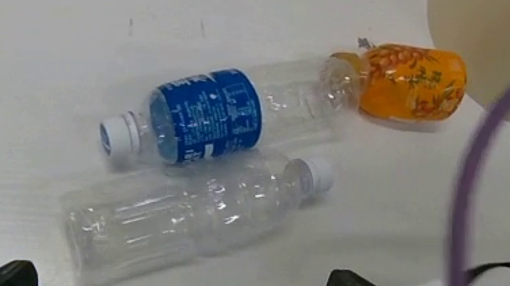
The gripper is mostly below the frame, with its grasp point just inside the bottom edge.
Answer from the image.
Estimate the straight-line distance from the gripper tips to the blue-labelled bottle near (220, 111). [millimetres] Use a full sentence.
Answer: The gap between the jaw tips and the blue-labelled bottle near (220, 111) is about 253 millimetres.
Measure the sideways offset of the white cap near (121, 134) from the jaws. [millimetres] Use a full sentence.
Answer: The lateral offset of the white cap near (121, 134) from the gripper fingertips is 52 millimetres to the left.
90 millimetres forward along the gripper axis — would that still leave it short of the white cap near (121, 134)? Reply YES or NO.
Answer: YES
